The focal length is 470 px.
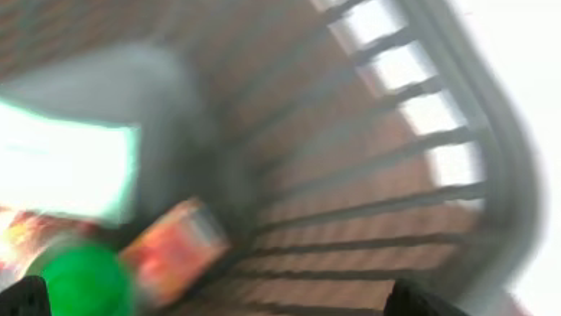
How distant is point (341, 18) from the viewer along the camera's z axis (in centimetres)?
31.6

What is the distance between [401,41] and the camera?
0.30 meters

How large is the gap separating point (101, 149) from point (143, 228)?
0.08 meters

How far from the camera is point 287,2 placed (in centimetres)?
33.7

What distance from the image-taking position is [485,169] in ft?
0.97

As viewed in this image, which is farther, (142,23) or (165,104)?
(165,104)

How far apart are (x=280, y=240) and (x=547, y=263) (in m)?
0.41

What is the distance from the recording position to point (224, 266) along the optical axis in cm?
40.4

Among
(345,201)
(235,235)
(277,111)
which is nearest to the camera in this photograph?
(345,201)

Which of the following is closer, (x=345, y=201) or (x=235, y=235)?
(x=345, y=201)

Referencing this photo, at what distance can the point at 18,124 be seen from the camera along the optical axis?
353 mm

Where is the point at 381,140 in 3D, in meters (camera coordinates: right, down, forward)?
(0.068, -0.012, 0.335)

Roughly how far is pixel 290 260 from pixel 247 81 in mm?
152

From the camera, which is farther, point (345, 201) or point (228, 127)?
point (228, 127)

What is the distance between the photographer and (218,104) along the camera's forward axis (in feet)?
1.44

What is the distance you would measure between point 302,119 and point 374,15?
0.11m

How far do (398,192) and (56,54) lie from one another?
28.5 centimetres

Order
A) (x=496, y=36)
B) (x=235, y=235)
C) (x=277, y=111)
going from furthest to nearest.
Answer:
(x=496, y=36)
(x=235, y=235)
(x=277, y=111)

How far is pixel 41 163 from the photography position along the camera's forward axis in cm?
35.6

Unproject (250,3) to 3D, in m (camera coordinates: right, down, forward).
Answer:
(-0.024, -0.119, 0.358)

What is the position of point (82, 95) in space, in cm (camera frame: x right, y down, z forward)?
(-17.3, -5.4, 39.0)

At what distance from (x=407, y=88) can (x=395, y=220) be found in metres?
0.09

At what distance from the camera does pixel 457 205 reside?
0.30 m
